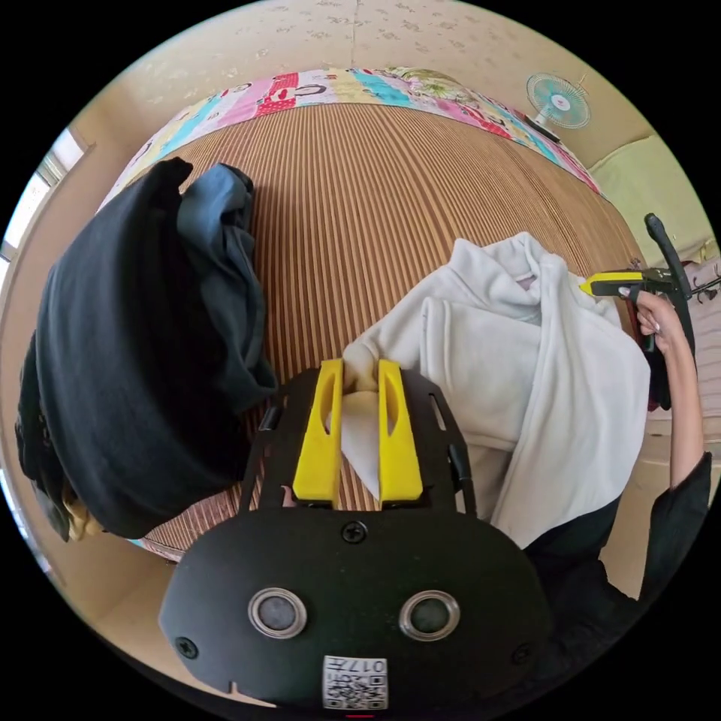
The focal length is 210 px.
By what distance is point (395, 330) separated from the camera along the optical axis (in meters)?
0.154

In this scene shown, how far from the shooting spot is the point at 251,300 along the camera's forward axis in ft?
0.515

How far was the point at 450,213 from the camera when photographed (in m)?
0.198

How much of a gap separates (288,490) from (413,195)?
0.294 m

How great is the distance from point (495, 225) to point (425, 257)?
0.128 meters

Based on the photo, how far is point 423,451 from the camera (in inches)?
2.92

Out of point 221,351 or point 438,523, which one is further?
point 221,351

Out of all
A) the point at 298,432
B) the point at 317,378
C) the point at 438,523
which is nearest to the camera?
the point at 438,523

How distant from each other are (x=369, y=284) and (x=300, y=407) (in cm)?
13.2

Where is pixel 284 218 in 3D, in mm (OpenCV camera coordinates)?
(-84, -159, 184)

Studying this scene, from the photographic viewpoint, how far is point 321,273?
7.03 inches

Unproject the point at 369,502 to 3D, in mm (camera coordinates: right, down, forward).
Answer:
(6, 107, 150)

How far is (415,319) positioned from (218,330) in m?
0.145

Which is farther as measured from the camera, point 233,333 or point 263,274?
point 263,274

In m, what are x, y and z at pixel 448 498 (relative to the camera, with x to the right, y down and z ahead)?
(0.028, 0.043, 0.059)

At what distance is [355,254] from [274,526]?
0.664ft

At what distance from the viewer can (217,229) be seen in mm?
125

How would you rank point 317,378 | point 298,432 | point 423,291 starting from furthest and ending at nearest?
point 423,291 > point 317,378 > point 298,432

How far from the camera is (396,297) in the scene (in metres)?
0.177

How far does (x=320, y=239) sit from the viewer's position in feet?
0.597

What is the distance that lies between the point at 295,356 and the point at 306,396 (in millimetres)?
81

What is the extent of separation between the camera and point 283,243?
0.591ft
